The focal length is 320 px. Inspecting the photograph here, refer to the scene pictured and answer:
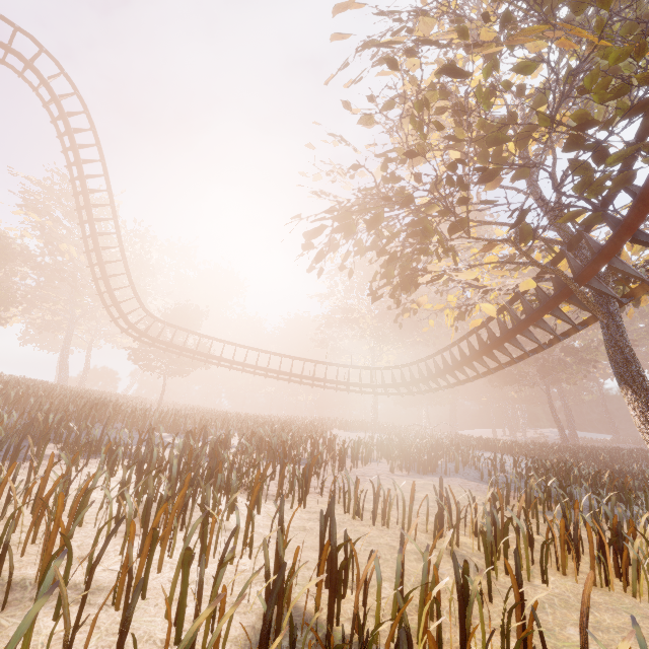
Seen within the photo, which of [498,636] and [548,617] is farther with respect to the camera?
[548,617]

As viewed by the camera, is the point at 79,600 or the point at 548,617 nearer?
the point at 79,600

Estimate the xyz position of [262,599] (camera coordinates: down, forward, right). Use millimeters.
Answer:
(2733, 3221, -619)

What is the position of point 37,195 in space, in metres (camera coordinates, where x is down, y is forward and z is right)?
(-15.76, 39.56, -35.05)

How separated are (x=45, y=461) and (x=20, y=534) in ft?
17.8

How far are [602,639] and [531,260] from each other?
7484mm

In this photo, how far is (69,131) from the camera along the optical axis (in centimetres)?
1956

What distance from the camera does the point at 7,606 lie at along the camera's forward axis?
3.54m

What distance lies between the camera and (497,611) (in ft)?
14.8

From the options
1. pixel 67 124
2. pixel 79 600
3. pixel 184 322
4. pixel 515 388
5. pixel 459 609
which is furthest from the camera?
pixel 515 388

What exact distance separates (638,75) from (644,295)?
14.3 metres

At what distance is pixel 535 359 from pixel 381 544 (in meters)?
44.6

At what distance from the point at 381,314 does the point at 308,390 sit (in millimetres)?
43346

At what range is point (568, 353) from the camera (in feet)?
136

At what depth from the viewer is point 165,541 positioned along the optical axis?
4.55 m

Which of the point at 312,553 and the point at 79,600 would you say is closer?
the point at 79,600

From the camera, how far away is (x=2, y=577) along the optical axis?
13.2 feet

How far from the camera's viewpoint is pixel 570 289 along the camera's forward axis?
31.0 feet

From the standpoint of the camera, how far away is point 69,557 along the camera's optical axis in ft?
11.5

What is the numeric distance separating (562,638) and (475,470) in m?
13.9

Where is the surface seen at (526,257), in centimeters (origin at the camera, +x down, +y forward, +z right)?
(-177, 850, 530)

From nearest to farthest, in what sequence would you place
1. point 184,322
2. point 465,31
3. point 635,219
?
point 465,31, point 635,219, point 184,322

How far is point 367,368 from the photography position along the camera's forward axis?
24.7m
